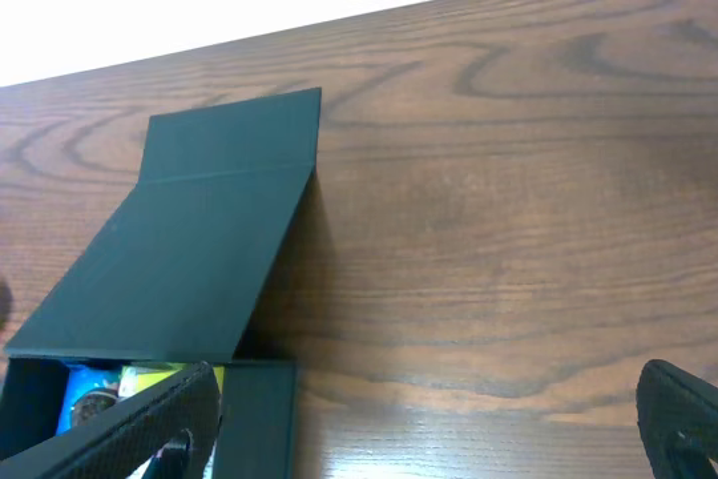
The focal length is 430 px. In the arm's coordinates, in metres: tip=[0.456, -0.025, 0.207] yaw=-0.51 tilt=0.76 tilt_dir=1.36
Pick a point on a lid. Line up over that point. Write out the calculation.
Lid: at (152, 300)
Going straight down, the gripper lands at: (509, 375)
Error right in the image ≈ -0.247 m
Error up in the image ≈ 0.051 m
Image right, in the arm's axes = (cos(yaw), sin(yaw)) = (cos(-0.51), sin(-0.51)) = (0.873, -0.488)
Image up, in the arm's axes = (-sin(yaw), cos(yaw)) = (0.488, 0.873)
Move = error right × image right + error up × image up = -0.247 × (0.873, -0.488) + 0.051 × (0.488, 0.873) = (-0.191, 0.165) m
Goal = tip + move = (0.456, -0.025) + (-0.191, 0.165) = (0.265, 0.140) m
Distance to move = √((-0.191)² + 0.165²) = 0.252 m
Lined up before moving (within 0.02 m)? 0.252 ≥ 0.02, so no
